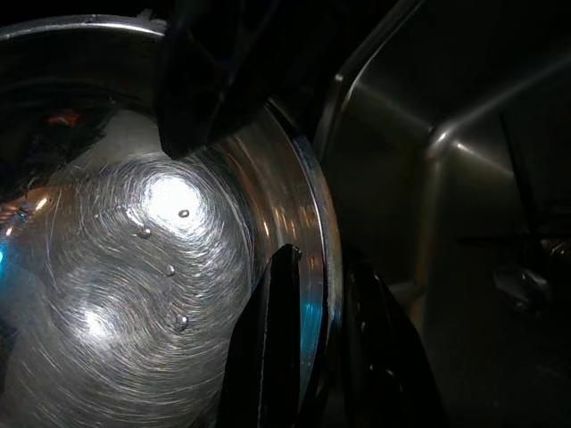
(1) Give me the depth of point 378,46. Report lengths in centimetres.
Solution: 50.7
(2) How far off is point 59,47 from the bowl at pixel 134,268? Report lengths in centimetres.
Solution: 7.7
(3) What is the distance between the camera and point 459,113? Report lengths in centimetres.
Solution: 53.4
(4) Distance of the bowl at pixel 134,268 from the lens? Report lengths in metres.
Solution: 0.131
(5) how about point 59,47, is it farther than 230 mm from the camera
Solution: No.
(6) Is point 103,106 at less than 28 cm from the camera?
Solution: Yes.
